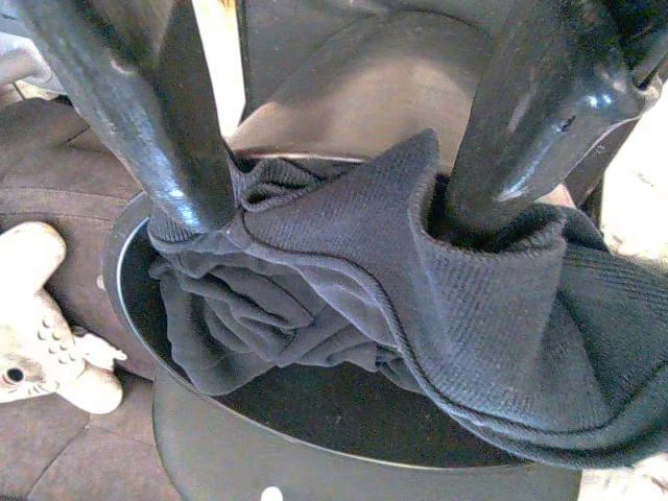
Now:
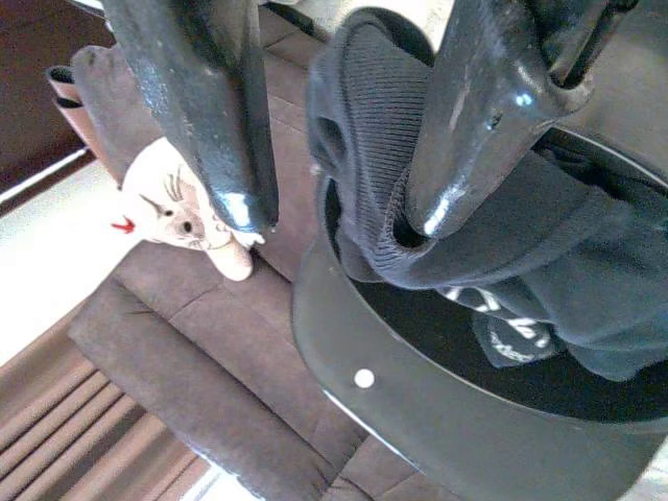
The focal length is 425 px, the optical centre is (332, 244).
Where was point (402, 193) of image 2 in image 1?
on the gripper
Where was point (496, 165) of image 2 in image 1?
on the gripper
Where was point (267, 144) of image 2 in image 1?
on the gripper
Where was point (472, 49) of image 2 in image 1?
on the gripper
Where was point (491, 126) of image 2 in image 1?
on the gripper
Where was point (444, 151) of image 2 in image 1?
on the gripper
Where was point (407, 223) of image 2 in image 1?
on the gripper
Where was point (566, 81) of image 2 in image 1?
on the gripper
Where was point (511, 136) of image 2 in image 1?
on the gripper
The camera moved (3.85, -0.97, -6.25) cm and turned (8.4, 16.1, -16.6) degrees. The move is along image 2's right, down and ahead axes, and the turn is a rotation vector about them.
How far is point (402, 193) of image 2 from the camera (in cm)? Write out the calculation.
Same point in image 1: it moves with the camera, so can't triangulate
Depth ≈ 9.3 cm
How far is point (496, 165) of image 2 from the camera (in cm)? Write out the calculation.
Same point in image 1: it moves with the camera, so can't triangulate
Depth ≈ 6.8 cm
